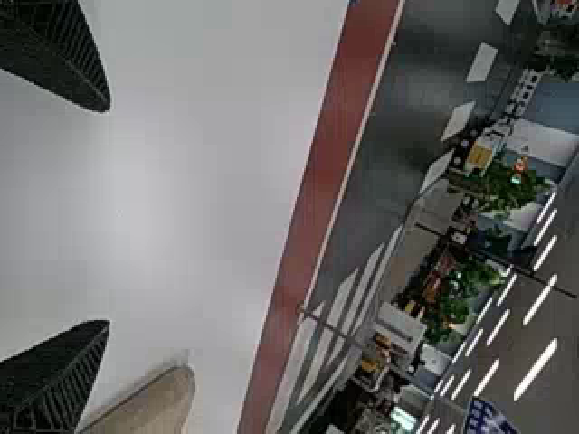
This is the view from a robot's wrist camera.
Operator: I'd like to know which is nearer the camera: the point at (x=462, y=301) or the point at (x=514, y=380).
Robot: the point at (x=514, y=380)
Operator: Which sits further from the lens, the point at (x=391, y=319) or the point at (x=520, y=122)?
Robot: the point at (x=520, y=122)
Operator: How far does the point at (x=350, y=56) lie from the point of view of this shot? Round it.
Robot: about 2.3 metres
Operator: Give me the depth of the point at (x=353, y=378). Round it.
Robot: about 8.8 metres
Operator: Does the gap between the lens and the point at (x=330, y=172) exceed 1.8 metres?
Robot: yes
